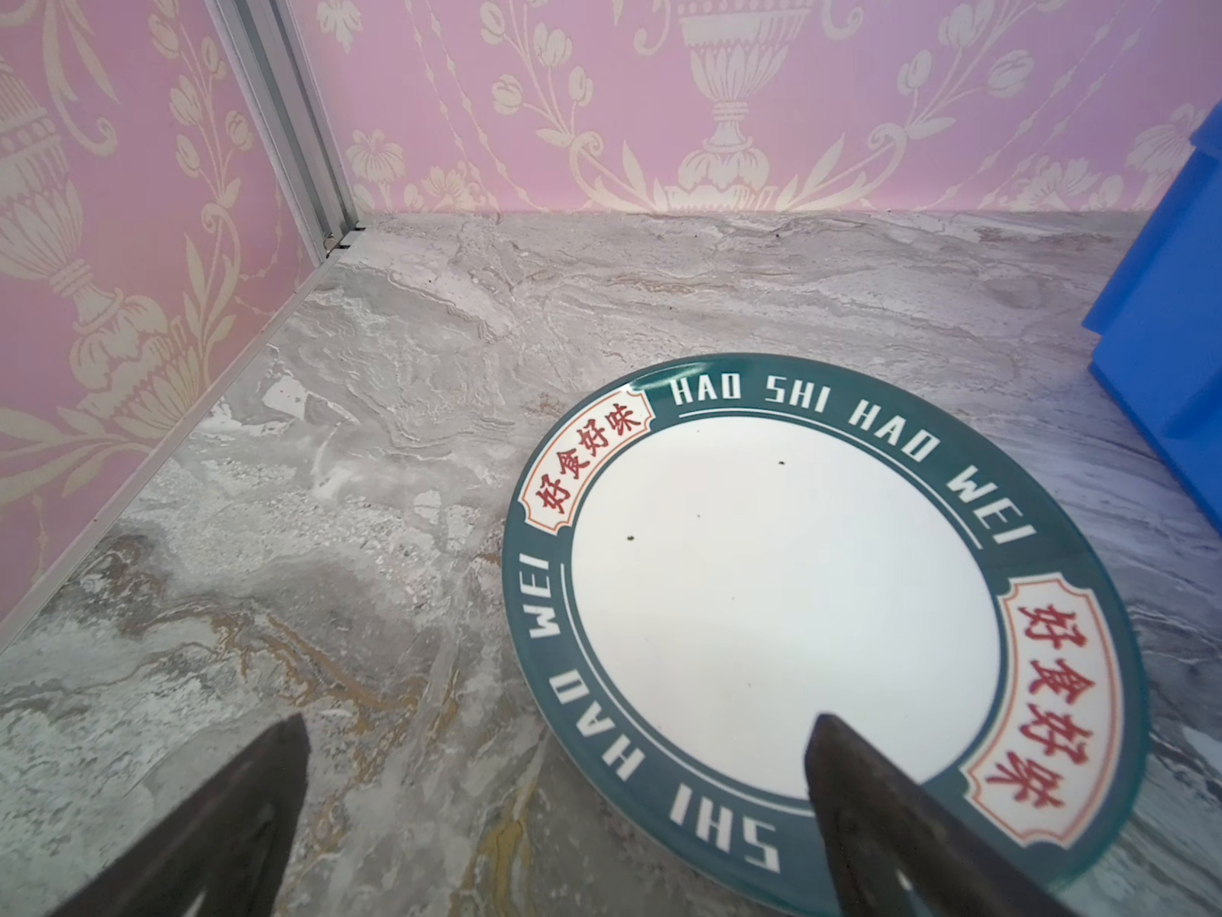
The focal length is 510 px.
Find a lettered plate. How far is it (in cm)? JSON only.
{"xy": [783, 549], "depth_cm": 18.2}
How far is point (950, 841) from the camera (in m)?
0.064
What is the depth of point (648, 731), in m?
0.149
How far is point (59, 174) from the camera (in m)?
0.257
